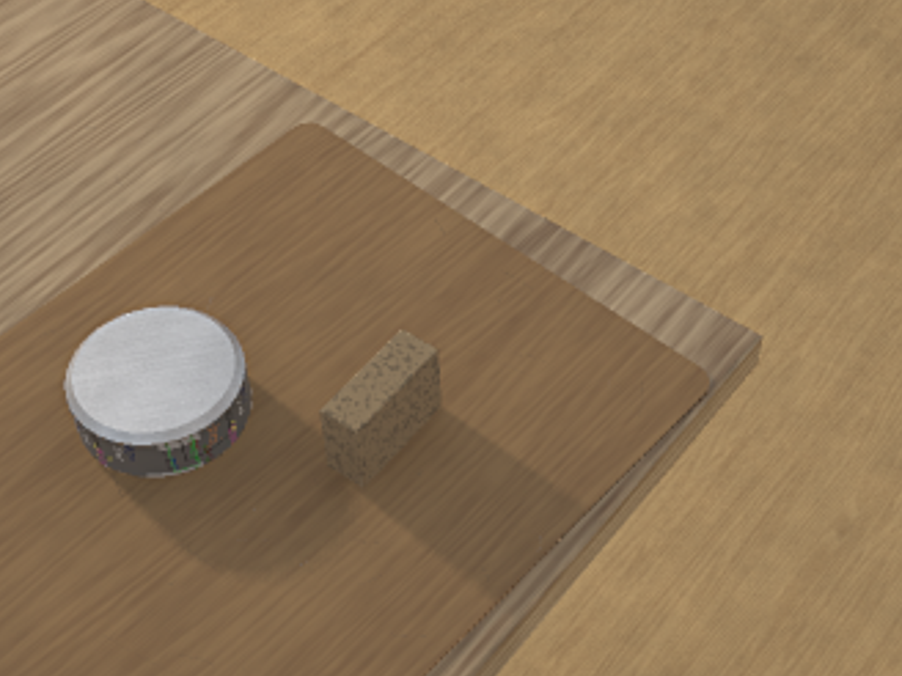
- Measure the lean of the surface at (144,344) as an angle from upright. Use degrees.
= 90
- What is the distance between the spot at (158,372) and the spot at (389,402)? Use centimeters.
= 11.5
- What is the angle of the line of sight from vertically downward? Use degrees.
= 40
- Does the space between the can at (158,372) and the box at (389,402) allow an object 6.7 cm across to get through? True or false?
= false
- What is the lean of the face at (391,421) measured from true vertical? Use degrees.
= 1
